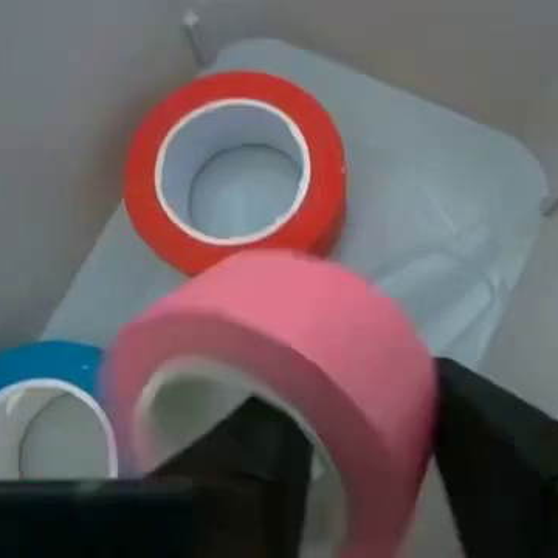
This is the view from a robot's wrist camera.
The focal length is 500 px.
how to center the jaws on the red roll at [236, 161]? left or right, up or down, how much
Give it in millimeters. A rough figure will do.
Left 36mm, up 38mm.
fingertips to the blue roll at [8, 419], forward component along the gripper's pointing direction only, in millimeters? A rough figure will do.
Roughly 19mm.
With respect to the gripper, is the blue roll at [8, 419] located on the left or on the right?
Left.
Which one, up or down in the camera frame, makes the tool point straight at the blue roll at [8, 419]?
Down.
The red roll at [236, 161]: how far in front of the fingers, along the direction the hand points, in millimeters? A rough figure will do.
Roughly 62mm.
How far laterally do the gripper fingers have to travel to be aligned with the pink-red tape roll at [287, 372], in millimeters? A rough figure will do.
Left 15mm.
